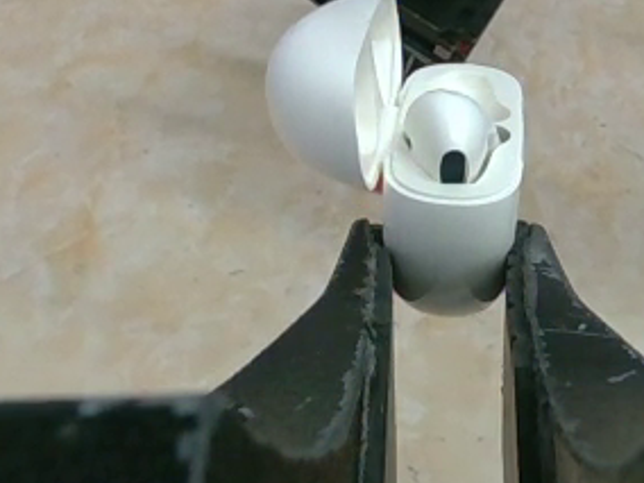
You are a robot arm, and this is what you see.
need width of the small white earbud at pixel (450, 137)

0.014 m.

What is the direct line distance between the white charging case at pixel (339, 98) and the small white earbud at pixel (450, 137)?

0.016 m.

What's the distance to the white charging case at pixel (339, 98) from the camera position?

0.120 m.

what depth is the small white earbud at pixel (450, 137) at

0.124 m.

